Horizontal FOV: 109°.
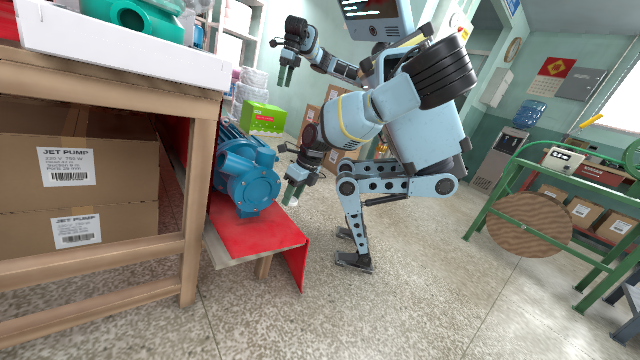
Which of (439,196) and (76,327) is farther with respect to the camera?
(439,196)

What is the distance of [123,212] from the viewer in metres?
0.763

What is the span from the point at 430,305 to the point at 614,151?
351.2 centimetres

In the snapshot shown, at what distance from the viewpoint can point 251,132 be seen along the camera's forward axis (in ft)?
8.587

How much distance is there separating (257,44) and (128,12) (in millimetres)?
3787

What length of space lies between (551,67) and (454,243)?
319.6 cm

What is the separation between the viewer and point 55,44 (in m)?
0.312

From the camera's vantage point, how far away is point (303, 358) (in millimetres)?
694

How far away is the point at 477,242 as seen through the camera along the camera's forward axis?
5.951ft

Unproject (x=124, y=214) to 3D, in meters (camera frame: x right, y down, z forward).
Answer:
(-0.658, 0.116, 0.767)

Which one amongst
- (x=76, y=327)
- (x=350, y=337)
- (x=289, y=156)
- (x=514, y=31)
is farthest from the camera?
(x=514, y=31)

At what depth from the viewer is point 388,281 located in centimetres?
110.9

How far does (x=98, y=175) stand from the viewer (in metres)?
0.673

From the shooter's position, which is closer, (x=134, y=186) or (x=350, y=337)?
(x=134, y=186)

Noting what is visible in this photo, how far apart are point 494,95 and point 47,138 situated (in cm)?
411.2

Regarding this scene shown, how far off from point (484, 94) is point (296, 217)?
3354 millimetres

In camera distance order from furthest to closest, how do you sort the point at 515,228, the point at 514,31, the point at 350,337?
1. the point at 514,31
2. the point at 515,228
3. the point at 350,337

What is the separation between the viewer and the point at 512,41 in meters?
2.969

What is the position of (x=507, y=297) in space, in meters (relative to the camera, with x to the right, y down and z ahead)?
(1.049, 0.657, 1.276)

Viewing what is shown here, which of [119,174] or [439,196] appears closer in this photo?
[119,174]

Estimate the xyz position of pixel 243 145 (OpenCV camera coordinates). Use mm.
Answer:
(-249, -112, 744)

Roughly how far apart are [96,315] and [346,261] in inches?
34.49

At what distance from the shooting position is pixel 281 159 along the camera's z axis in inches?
86.67
